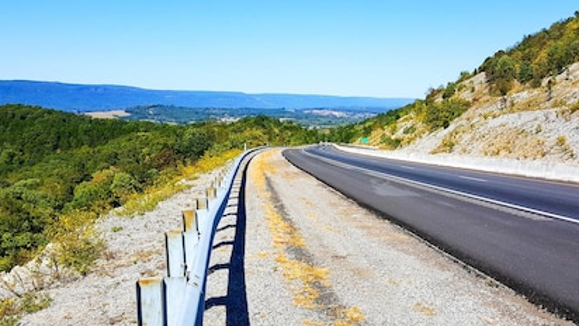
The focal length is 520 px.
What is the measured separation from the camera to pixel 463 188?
678 inches

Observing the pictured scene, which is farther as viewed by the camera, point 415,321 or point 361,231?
point 361,231

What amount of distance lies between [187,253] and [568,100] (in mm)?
34655

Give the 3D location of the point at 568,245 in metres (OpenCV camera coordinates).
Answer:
(4.44, 1.31, 8.08)

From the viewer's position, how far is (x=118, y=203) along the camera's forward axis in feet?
98.9

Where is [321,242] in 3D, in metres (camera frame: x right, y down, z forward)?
(0.55, 1.35, 9.02)

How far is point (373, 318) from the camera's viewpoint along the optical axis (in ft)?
16.8

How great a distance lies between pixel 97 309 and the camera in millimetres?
5987

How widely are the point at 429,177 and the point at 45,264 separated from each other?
1679 cm

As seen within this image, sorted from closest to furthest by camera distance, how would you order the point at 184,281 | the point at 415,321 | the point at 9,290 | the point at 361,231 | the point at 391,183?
the point at 184,281 < the point at 415,321 < the point at 9,290 < the point at 361,231 < the point at 391,183

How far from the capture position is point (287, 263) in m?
7.54

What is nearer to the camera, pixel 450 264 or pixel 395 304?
pixel 395 304

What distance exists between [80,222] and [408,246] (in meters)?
5.83

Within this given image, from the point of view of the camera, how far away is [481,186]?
59.4 feet

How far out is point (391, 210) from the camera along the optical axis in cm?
1295

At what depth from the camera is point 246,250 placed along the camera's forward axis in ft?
28.0

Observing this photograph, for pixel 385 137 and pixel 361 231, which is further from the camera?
pixel 385 137

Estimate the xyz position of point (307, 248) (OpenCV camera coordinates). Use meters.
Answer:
(0.30, 1.37, 8.59)

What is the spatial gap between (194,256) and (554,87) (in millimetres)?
40497

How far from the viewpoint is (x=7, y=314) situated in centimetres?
611

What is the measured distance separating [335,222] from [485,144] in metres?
27.1

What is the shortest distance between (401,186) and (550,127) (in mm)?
15350

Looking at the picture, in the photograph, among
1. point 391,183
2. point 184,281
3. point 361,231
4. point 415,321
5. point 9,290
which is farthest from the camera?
point 391,183
